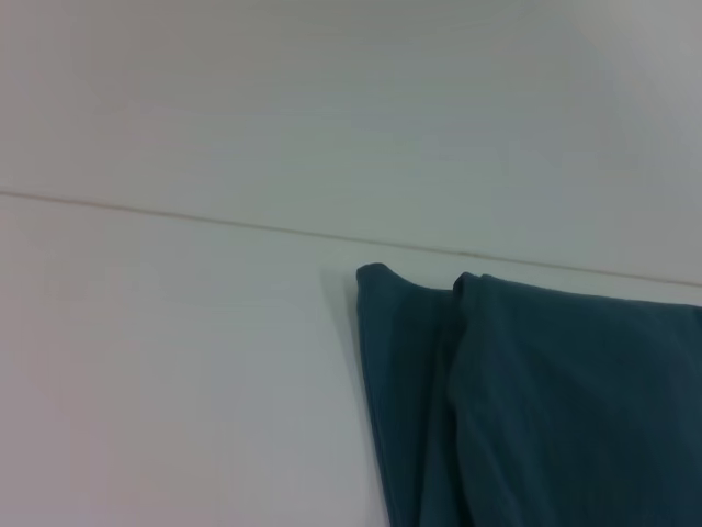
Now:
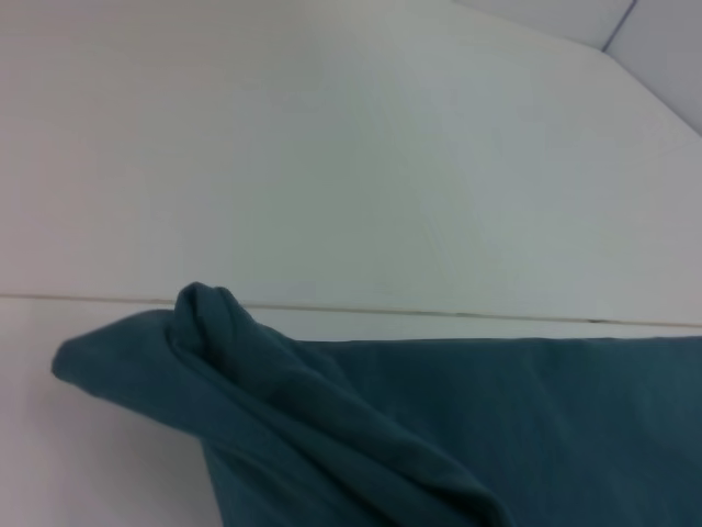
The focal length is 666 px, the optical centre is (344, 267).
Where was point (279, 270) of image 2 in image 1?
[571, 234]
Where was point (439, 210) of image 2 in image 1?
out of view
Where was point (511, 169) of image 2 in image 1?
out of view
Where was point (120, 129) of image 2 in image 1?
[409, 99]
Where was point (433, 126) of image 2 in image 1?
out of view
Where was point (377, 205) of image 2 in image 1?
[659, 178]
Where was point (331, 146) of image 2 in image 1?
[603, 119]
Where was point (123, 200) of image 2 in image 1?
[422, 162]
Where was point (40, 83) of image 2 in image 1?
[338, 59]
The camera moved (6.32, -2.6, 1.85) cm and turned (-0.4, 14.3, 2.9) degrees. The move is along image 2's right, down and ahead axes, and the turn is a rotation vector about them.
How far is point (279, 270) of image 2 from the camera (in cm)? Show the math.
Same point in image 1: (571, 234)
Lens distortion: small
Corrected for the turn = (571, 234) rotated by (0.4, -14.3, -2.9) degrees = (395, 224)
Parallax in x = 395 - 279 = 116 px
Pixels from centre = 395 - 344 = 51 px
Depth = (focal length * move right - pixels from centre * move ahead) / parallax = (666 * 6.32 - 51 * 1.85) / 116 = (4209.12 - 94.35) / 116 = 4114.77 / 116 = 35.5 cm
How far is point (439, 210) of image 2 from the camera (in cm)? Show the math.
Same point in image 1: out of view, so can't triangulate
Depth: about 47.7 cm
